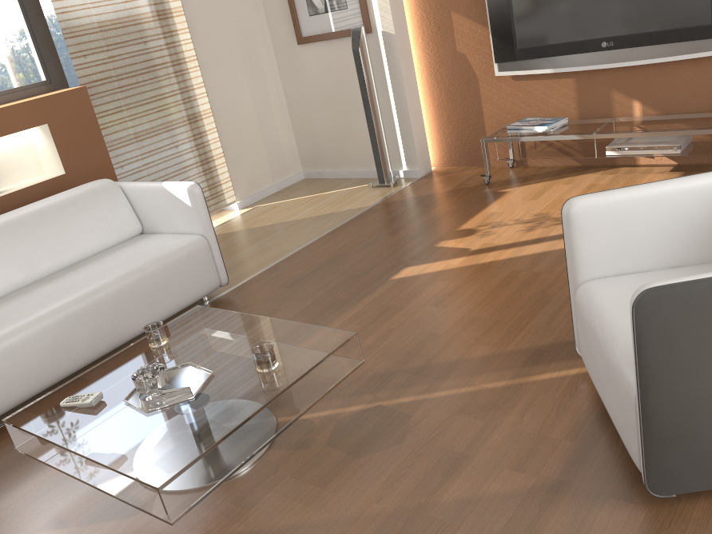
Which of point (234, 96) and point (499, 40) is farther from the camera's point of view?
point (234, 96)

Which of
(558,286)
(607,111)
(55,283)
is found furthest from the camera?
(607,111)

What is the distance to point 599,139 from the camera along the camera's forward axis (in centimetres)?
473

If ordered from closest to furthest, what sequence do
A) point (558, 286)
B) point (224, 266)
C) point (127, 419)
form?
point (127, 419), point (558, 286), point (224, 266)

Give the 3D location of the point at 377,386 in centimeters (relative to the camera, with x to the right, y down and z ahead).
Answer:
(8, 46, 275)

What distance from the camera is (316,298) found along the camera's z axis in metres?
3.67

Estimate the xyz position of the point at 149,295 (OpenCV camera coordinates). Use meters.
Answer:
(-1.03, 0.14, 3.55)

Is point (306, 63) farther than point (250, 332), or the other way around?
point (306, 63)

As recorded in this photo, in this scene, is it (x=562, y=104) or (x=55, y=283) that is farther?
(x=562, y=104)

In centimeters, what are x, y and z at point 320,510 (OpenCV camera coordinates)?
(-11, 74, 216)

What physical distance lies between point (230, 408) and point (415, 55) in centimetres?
380

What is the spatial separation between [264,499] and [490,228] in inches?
92.1

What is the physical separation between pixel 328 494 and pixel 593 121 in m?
3.26

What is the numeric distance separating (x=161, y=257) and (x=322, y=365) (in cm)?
155

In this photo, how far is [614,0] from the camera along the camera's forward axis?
13.9 ft

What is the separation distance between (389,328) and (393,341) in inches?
5.4

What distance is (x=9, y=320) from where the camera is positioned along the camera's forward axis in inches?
125

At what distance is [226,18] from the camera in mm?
5434

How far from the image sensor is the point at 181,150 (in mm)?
5183

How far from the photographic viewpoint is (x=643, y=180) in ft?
14.2

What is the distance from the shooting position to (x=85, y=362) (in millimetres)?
3316

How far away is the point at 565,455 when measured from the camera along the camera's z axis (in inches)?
84.6

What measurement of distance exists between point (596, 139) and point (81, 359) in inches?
137
